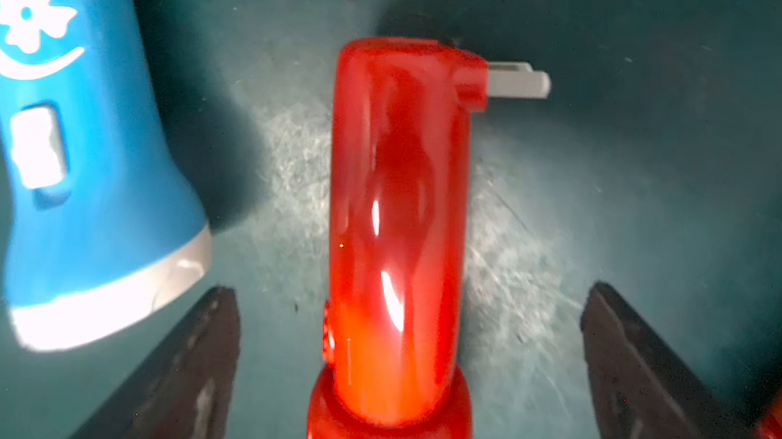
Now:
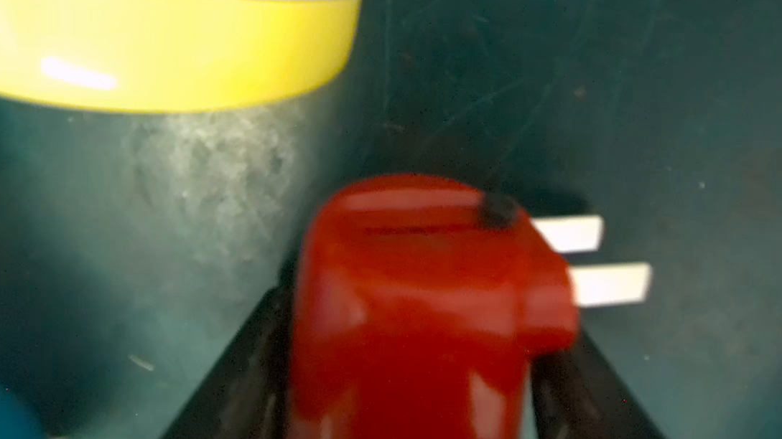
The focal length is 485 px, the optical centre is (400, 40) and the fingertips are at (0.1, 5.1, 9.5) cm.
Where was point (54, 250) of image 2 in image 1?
[217, 94]
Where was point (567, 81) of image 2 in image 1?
out of view
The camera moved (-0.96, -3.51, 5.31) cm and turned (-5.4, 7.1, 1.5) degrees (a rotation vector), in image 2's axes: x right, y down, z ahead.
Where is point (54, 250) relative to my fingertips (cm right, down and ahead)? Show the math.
Same point in image 1: (217, 94)
Lens distortion: small
With the camera's turn undone = (217, 94) rotated by (5.4, -7.1, -1.5) degrees = (147, 56)
Shift in y = 56 - 250 = -194 px
Pixels from centre = 56 - 40 = 16 px
Depth = (focal length * move down - pixels from centre * move ahead) / shift = (485 * (-3.51) - 16 * 5.31) / (-194) = (-1702.35 - 84.96) / (-194) = -1787.31 / (-194) = 9.2 cm
Right of the camera: about -6.6 cm
Down from the camera: about 3.7 cm
Offset = (right, down, depth) - fingertips = (-6.6, 3.7, 9.2) - (0.1, 5.1, 9.5) = (-6.7, -1.4, -0.3) cm
Between the fingers? no
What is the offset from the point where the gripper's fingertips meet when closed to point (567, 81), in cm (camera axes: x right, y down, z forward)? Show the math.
Same point in image 1: out of view, so can't triangulate
Depth by eye: about 8.7 cm
Right of the camera = (x - centre x) * depth / focal length = (567 - 400) * 8.7 / 485 = 3.0 cm
Down from the camera = (y - centre y) * depth / focal length = (81 - 40) * 8.7 / 485 = 0.7 cm
Offset = (right, down, depth) - fingertips = (3.0, 0.7, 8.7) - (0.1, 5.1, 9.5) = (2.9, -4.4, -0.8) cm
Between the fingers? no
